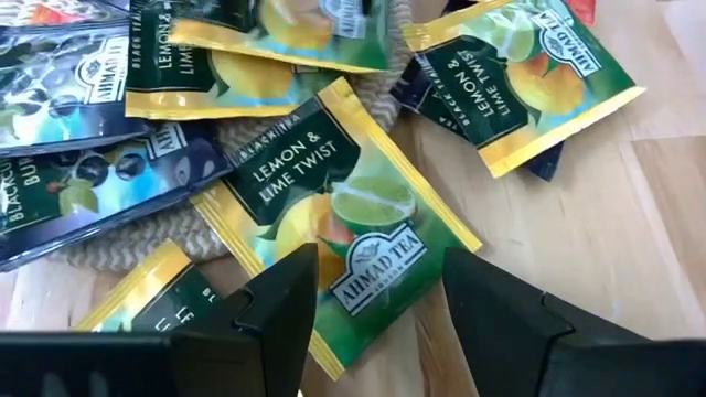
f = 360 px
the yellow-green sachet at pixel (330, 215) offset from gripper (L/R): 0.019 meters to the left
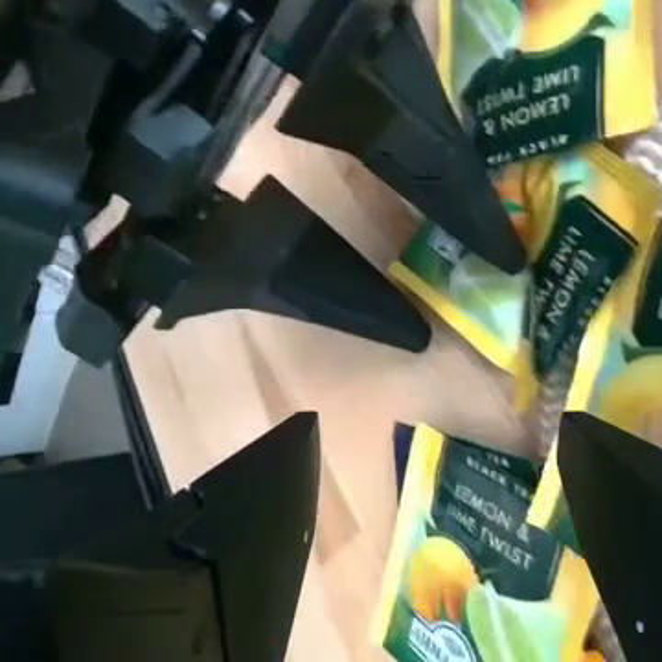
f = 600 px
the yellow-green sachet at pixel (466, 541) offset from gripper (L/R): 0.010 meters to the right
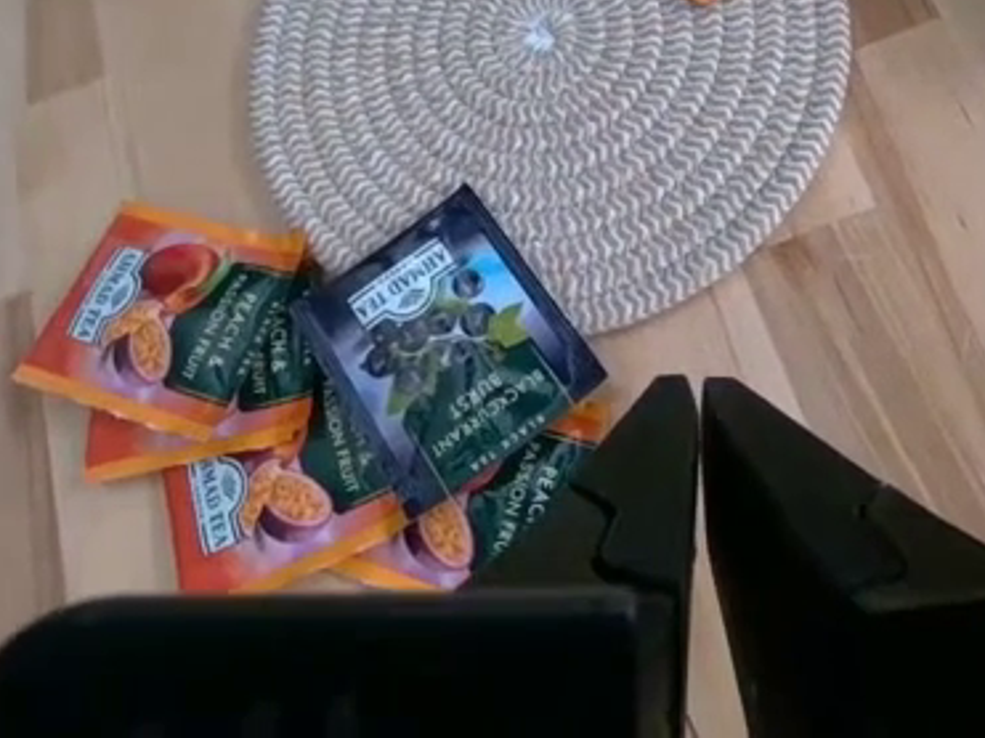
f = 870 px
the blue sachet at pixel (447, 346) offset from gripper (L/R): 0.061 meters to the left
